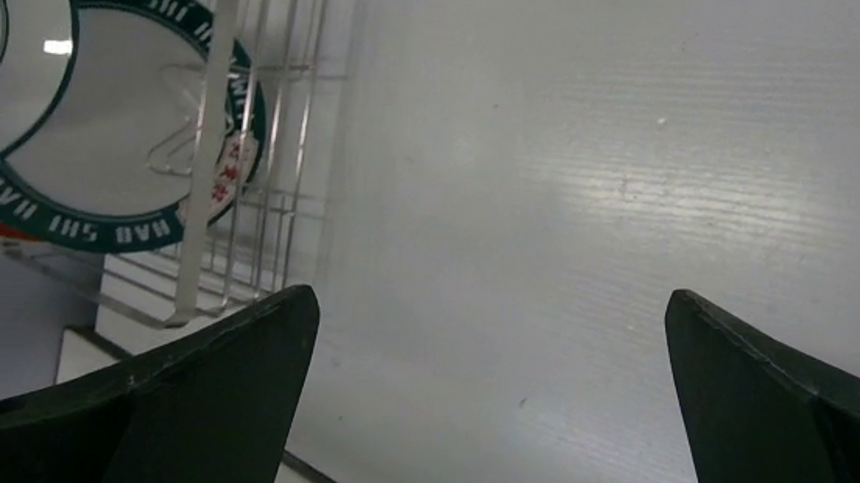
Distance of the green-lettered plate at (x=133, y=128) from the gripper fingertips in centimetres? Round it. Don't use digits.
thirty-nine centimetres
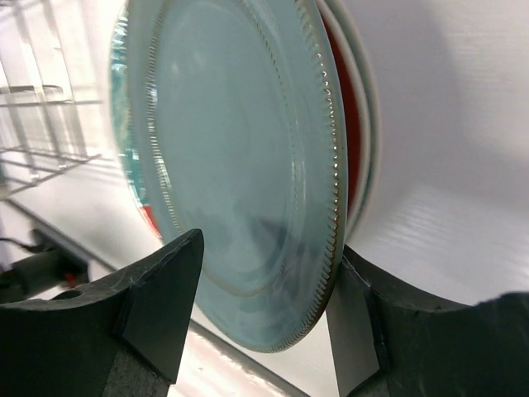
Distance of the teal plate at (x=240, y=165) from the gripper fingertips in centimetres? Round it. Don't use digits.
five centimetres
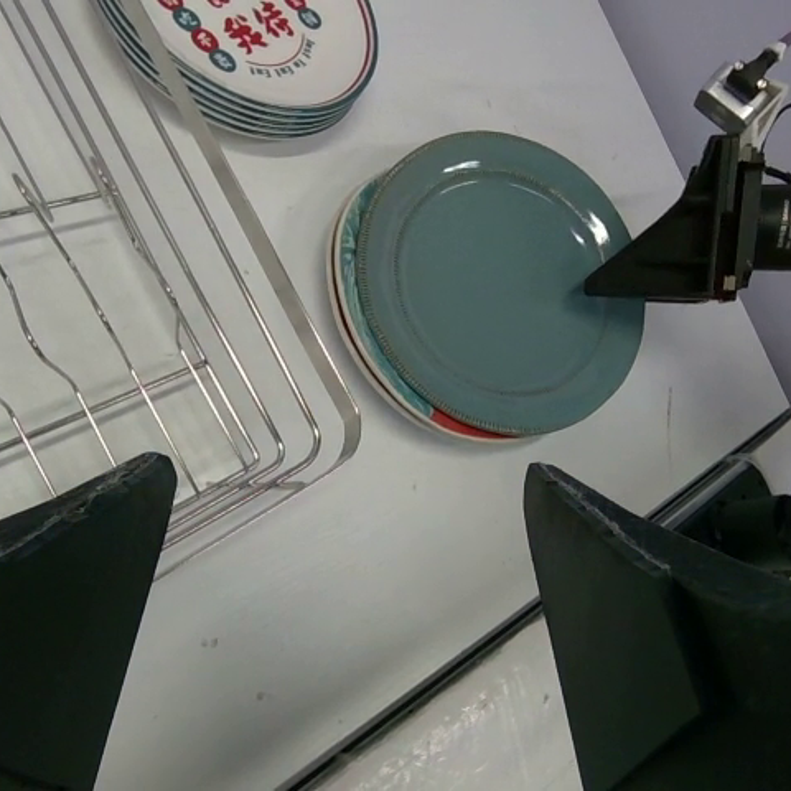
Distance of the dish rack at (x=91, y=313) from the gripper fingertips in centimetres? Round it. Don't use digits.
twenty-six centimetres
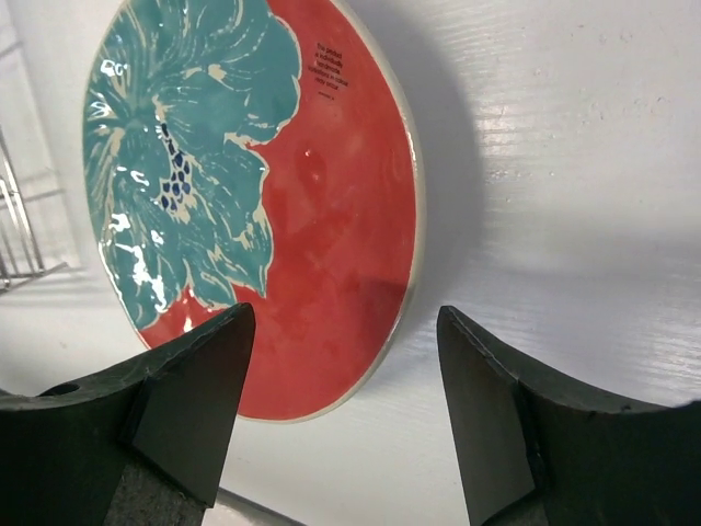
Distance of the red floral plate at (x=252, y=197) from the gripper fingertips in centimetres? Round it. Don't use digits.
nine centimetres
